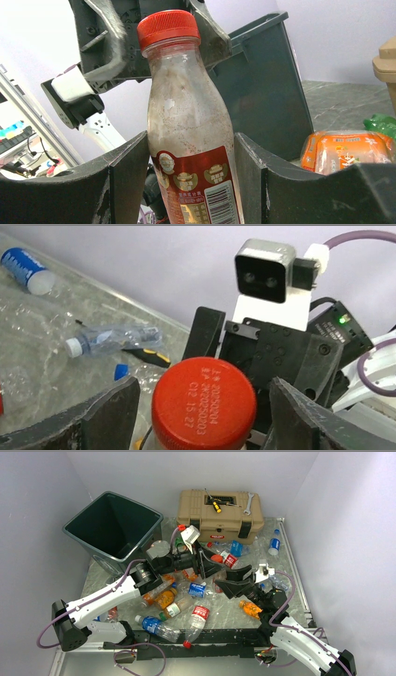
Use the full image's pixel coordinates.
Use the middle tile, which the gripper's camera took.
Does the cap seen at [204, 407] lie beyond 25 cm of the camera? nope
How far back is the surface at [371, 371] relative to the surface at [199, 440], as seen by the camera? 29.6 cm
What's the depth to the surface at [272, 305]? 25.4 cm
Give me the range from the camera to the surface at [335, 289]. 64.5 cm
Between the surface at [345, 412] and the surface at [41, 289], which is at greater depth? the surface at [345, 412]
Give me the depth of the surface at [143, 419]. 54.1 cm
